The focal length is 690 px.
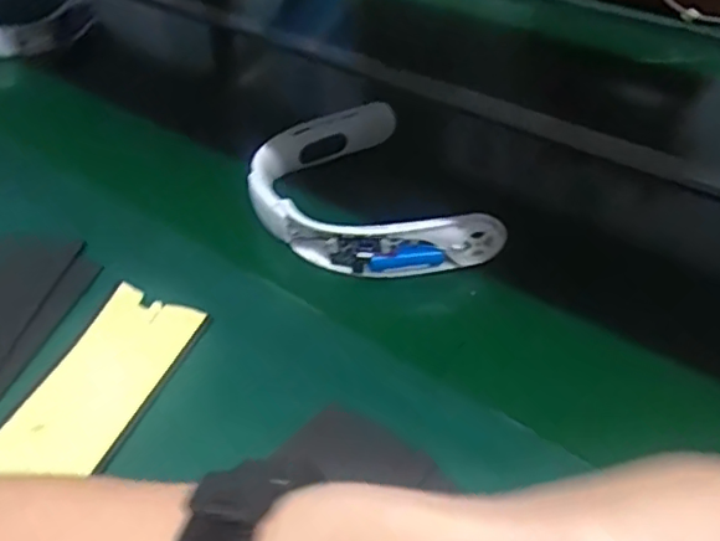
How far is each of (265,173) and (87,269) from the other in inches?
7.30

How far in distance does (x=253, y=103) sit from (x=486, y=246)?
4.849 feet

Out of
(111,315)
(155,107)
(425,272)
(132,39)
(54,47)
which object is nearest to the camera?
(111,315)

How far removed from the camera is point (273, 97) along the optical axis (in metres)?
1.925

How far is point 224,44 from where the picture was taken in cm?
173.5

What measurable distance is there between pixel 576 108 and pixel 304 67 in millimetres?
873

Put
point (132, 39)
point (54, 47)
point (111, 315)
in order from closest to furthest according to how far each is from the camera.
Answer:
point (111, 315)
point (54, 47)
point (132, 39)

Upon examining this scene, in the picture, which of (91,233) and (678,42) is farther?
(678,42)

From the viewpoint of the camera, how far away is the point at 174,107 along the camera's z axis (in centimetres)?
183.9

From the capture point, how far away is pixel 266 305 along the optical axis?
52.4 cm

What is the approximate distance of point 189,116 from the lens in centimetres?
188.1

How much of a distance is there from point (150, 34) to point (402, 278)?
4.227 feet

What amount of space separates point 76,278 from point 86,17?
0.618 metres

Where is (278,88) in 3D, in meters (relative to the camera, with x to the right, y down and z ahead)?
(-0.226, -0.506, 1.919)

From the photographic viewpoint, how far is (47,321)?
522 millimetres

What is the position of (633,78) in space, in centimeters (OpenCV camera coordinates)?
(48.1, -33.7, 121.2)

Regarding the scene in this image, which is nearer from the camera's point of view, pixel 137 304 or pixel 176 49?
pixel 137 304

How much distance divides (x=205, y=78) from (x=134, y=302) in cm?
140.7

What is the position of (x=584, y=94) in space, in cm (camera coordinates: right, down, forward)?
(40.4, -31.7, 124.3)

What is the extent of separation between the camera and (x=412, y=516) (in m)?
0.139

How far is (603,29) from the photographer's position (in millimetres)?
1064

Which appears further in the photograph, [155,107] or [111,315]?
[155,107]

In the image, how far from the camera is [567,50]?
3.840 ft
